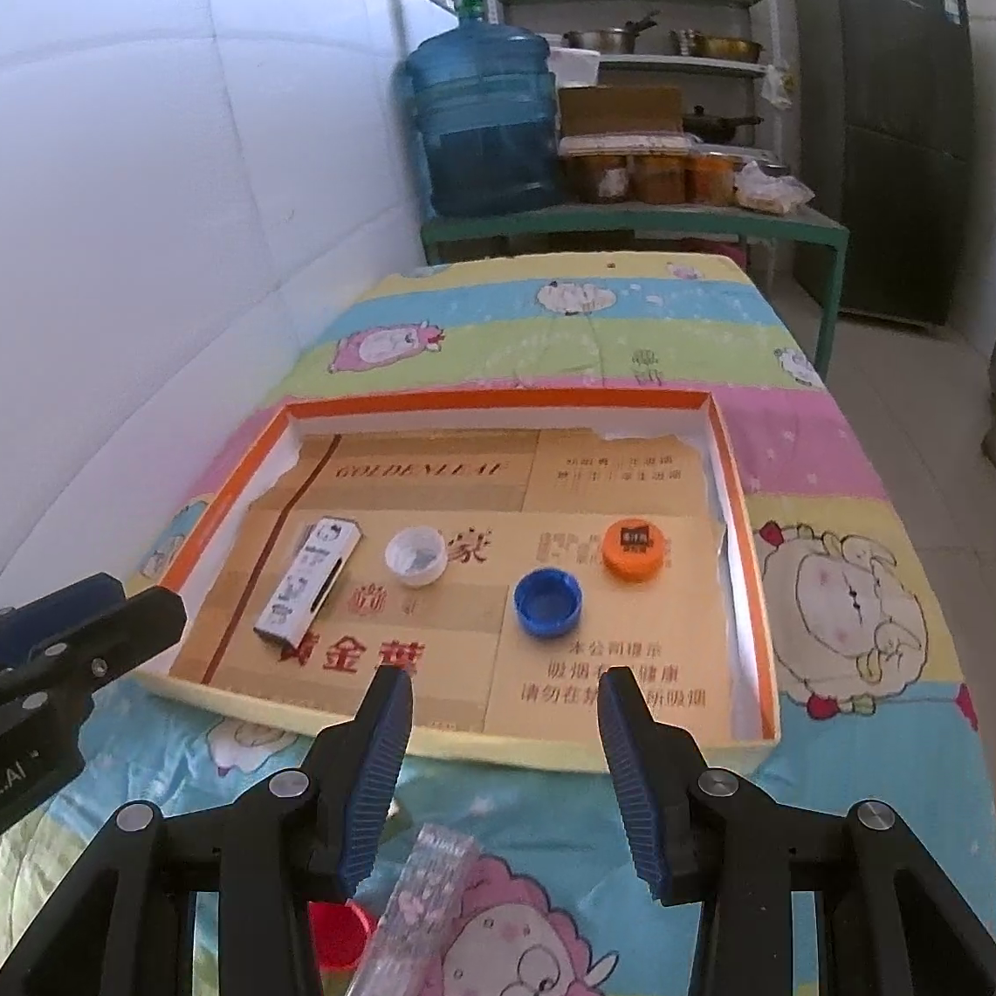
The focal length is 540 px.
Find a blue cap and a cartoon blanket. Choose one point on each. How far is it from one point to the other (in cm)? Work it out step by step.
Blue cap: at (550, 594), depth ≈ 24.9 cm
Cartoon blanket: at (559, 972), depth ≈ 14.1 cm
Gap across the image ≈ 12.3 cm
Depth gap = 24.9 − 14.1 = 10.8 cm
Straight-line distance = √(gap across the image² + depth gap²) = √(12.3² + 10.8²) = 16.4 cm
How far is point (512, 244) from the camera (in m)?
1.05
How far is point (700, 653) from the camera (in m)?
0.22
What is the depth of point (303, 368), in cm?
49.3
